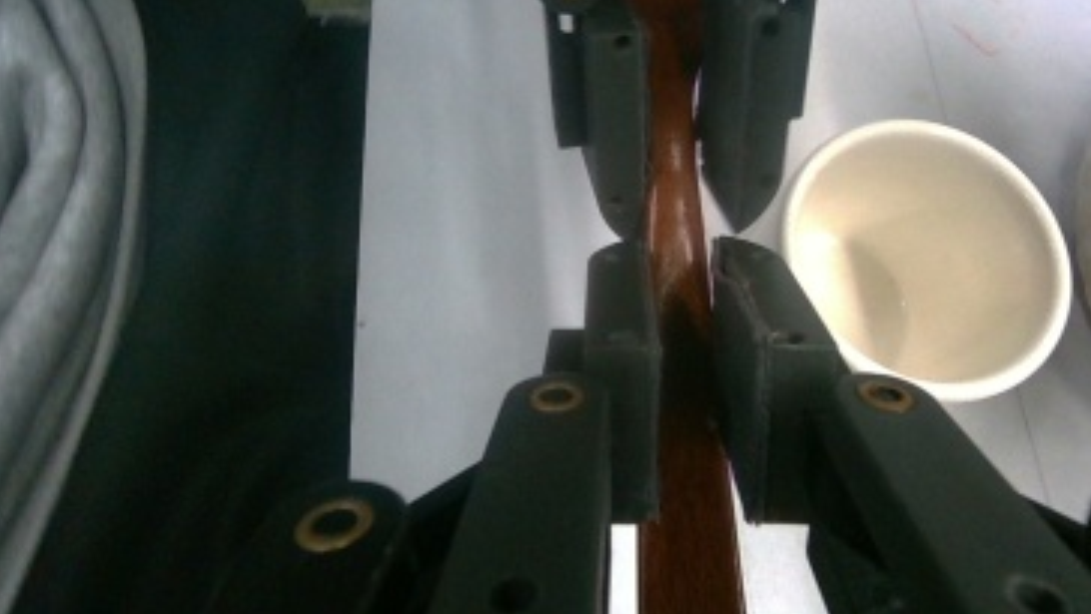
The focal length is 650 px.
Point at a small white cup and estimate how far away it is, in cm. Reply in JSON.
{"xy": [924, 253], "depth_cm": 18.0}
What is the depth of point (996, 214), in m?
0.150
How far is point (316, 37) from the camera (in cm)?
32.6
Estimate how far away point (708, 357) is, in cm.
9.1
